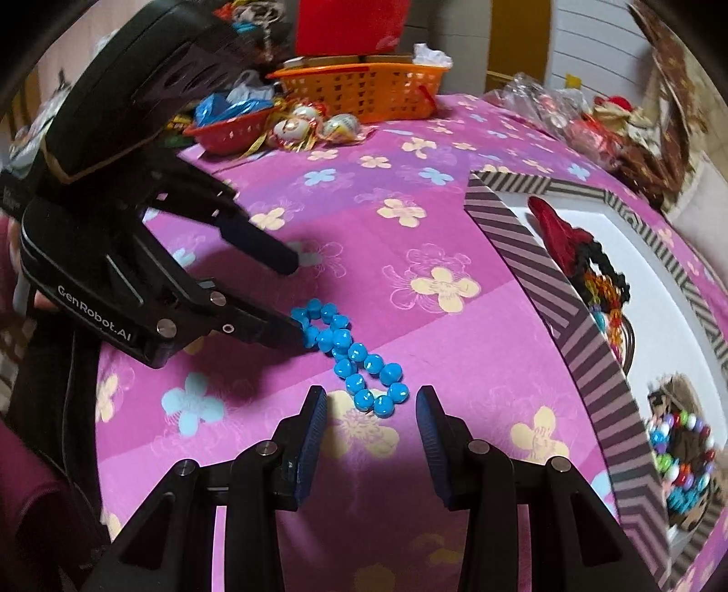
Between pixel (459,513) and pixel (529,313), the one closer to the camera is pixel (459,513).
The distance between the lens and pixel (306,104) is 32.6 cm.
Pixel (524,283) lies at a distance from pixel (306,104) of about 40.1 cm.
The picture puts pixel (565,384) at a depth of 12.8 cm.
